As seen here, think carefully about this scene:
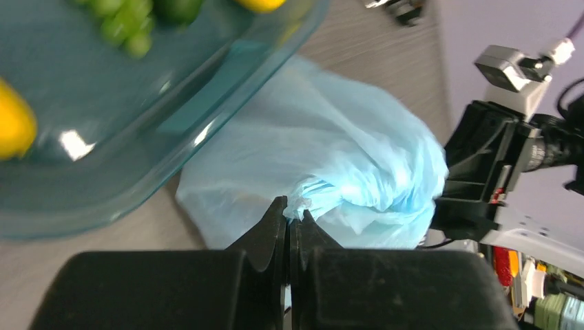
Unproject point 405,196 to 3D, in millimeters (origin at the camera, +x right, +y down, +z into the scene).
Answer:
(73, 20, 192)

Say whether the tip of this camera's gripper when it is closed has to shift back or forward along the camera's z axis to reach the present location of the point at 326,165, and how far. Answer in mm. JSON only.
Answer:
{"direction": "forward", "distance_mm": 32}

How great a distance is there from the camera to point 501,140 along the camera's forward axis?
29.4 centimetres

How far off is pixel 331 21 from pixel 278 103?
0.253 metres

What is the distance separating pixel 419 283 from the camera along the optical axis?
0.032 metres

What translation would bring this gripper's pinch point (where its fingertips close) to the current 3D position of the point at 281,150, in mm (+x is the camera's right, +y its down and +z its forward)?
(-4, -29, 66)

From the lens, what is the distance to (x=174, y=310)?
1.18 inches

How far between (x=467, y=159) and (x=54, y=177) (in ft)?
1.232

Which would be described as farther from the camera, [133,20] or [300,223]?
[133,20]

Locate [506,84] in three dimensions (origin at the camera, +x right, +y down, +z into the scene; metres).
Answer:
(0.211, -0.080, 0.290)

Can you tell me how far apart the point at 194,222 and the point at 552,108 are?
29.27 inches

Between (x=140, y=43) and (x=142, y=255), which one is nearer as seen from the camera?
(x=142, y=255)

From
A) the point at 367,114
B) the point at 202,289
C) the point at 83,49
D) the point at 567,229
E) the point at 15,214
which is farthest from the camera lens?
the point at 567,229

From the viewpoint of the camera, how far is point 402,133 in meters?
0.201

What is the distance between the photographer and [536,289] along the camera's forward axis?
1.261 m

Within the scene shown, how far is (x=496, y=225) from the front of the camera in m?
0.481

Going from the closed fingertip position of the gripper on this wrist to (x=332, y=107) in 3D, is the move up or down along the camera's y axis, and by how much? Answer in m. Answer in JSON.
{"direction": "up", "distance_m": 0.062}

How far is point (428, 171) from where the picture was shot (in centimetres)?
19.6

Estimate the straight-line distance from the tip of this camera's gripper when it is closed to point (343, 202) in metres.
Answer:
0.041

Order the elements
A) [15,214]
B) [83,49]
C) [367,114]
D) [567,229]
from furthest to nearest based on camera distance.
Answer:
[567,229]
[83,49]
[367,114]
[15,214]

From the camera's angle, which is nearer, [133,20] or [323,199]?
[323,199]

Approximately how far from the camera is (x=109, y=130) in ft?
0.826

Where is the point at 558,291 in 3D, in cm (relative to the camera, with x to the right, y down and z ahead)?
(109.4, 51.9, 121.3)

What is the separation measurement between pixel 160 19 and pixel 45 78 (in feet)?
0.355

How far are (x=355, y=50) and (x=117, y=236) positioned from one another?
41.5 centimetres

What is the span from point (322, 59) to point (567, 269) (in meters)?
0.496

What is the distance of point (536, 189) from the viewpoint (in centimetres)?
70.6
